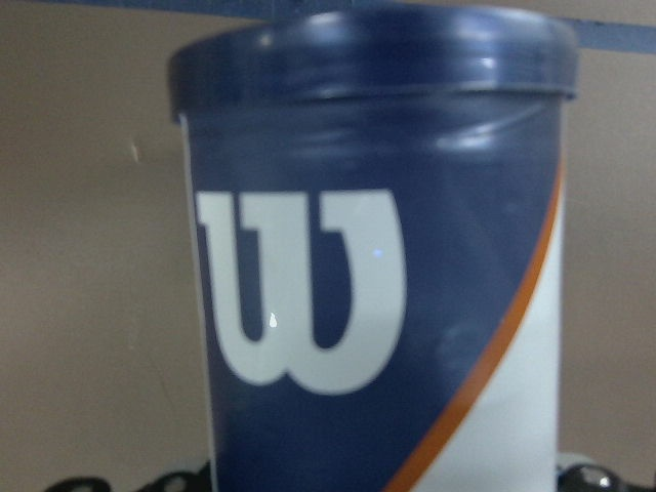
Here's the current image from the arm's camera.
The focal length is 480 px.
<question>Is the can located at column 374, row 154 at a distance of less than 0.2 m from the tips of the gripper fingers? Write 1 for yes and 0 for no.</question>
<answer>1</answer>
